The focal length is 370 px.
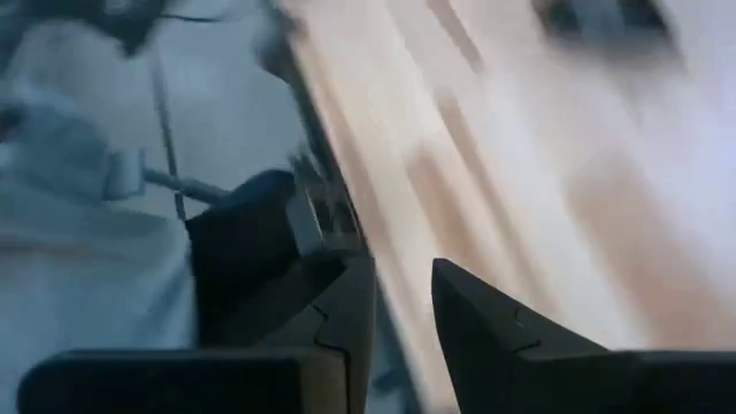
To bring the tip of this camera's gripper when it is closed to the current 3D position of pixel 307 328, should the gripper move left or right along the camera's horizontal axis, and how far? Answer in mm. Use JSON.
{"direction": "left", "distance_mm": 21}

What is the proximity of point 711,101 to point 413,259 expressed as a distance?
0.630ft

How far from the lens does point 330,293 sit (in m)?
0.080

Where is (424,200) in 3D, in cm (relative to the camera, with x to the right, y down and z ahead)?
(4.2, -0.6, 27.9)

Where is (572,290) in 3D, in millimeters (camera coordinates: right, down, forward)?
(119, 48, 218)

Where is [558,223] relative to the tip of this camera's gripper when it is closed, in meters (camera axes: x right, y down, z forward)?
(0.105, -0.009, 0.118)

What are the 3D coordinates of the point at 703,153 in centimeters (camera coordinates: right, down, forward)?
(17.4, -2.8, 19.3)

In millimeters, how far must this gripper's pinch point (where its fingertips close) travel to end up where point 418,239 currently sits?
171

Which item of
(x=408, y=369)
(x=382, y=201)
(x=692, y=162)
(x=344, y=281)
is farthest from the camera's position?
(x=382, y=201)

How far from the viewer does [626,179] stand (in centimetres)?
21.0

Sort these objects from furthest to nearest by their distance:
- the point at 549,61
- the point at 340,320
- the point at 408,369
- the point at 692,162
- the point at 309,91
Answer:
the point at 309,91
the point at 408,369
the point at 549,61
the point at 692,162
the point at 340,320

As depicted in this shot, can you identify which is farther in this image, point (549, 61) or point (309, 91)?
point (309, 91)

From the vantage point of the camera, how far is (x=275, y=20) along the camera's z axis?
1.312 ft

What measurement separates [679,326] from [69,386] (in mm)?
246

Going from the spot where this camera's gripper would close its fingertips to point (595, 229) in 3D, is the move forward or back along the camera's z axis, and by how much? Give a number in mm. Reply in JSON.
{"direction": "forward", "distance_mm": 106}

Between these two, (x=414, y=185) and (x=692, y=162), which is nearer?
(x=692, y=162)

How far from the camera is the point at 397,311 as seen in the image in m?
0.280

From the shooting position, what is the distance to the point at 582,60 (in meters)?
0.231

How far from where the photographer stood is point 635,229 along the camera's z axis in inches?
8.06

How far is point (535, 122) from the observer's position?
9.53 inches

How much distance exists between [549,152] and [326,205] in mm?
157

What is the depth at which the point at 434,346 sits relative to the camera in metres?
0.260

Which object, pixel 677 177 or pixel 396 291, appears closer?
pixel 677 177

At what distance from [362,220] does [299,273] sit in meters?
0.067

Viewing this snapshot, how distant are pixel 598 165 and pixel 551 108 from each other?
4.6 cm

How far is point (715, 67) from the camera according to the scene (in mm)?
195
